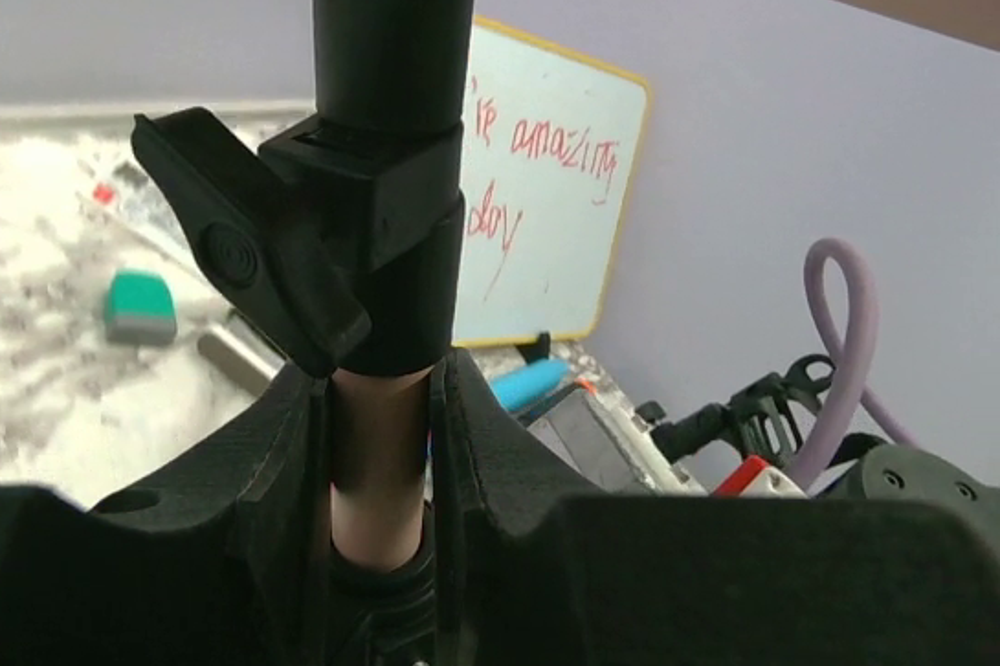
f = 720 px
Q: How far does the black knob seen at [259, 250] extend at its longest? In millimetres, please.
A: 37
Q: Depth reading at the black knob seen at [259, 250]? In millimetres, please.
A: 84
